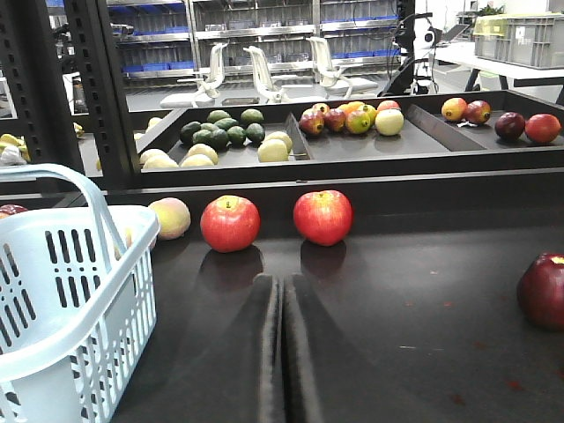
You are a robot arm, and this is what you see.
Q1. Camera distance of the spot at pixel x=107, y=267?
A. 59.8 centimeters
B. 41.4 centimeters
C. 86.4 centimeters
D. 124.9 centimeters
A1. B

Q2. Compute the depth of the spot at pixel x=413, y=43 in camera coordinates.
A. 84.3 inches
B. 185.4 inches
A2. A

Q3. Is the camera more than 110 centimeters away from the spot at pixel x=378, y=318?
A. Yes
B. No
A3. B

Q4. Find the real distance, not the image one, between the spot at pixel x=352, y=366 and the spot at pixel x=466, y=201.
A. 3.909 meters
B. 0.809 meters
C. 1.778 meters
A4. B

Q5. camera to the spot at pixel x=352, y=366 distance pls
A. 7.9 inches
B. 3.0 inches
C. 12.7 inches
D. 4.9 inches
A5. B

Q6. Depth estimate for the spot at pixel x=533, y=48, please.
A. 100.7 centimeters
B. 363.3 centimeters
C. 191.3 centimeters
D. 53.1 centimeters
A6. C

